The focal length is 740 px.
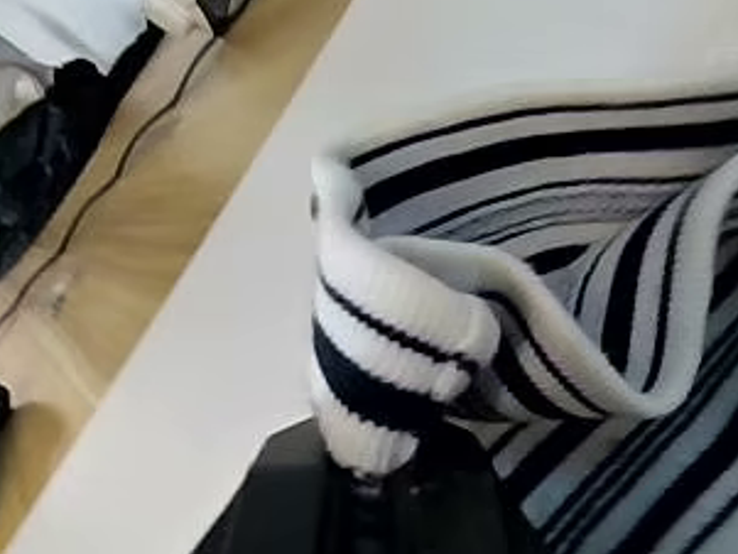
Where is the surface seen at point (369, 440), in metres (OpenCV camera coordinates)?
(0.000, 0.017, 0.075)

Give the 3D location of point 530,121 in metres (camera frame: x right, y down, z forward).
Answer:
(0.022, -0.021, 0.104)

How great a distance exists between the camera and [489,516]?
0.212 feet

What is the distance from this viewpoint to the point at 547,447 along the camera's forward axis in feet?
0.359

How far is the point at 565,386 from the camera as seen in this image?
0.311ft

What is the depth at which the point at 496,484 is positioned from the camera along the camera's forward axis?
0.227ft

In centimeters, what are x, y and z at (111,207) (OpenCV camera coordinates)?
(-22.7, -5.9, 68.2)

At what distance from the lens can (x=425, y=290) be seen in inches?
2.86

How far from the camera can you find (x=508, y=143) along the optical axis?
0.344 feet

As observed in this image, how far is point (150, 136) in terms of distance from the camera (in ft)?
2.410

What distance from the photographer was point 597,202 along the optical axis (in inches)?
4.26

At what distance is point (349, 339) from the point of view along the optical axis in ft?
0.246
